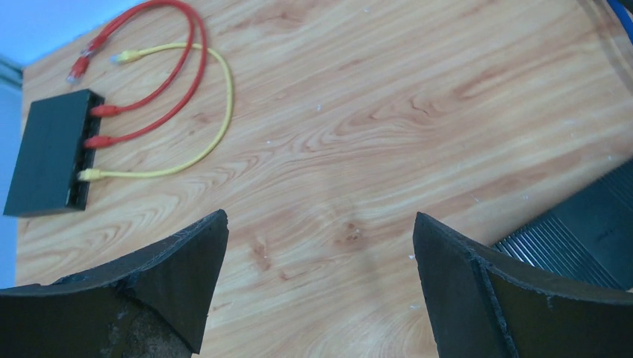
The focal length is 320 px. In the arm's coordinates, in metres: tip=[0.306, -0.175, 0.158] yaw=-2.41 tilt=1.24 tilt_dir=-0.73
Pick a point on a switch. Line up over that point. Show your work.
Switch: at (582, 231)
Spot straight below the gripper: (370, 254)
Offset right in the image: about 0.152 m
Offset up in the image: about 0.009 m
Image right, in the arm's axes = (cos(yaw), sin(yaw)) = (cos(-2.41), sin(-2.41)) = (-0.744, -0.668)
Image up, in the arm's axes = (-sin(yaw), cos(yaw)) = (0.668, -0.744)
Move = offset right * image right + offset up * image up = 0.152 * (-0.744, -0.668) + 0.009 * (0.668, -0.744) = (-0.107, -0.108) m
New position = tip + move = (0.306, -0.175) + (-0.107, -0.108) = (0.199, -0.283) m
Distance to move = sqrt((-0.107)^2 + (-0.108)^2) = 0.152 m
Lined up before the move (within 0.02 m)? 0.152 >= 0.02, so no
